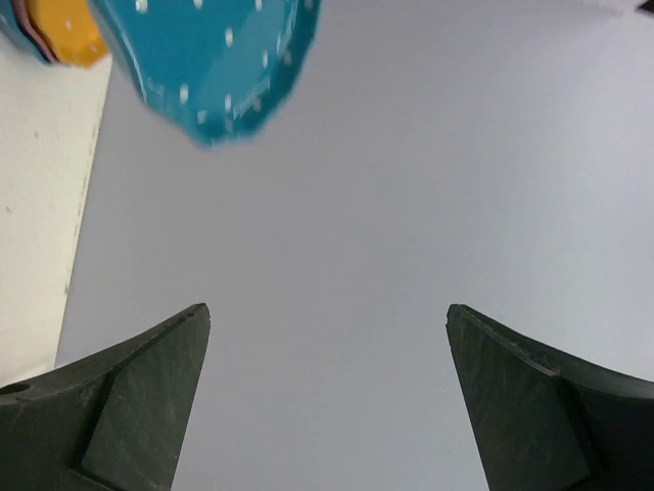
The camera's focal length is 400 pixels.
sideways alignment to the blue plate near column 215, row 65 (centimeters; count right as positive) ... -7
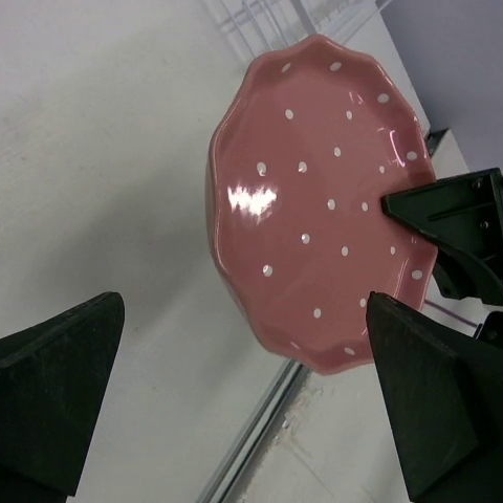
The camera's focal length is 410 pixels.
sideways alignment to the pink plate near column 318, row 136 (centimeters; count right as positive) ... +4
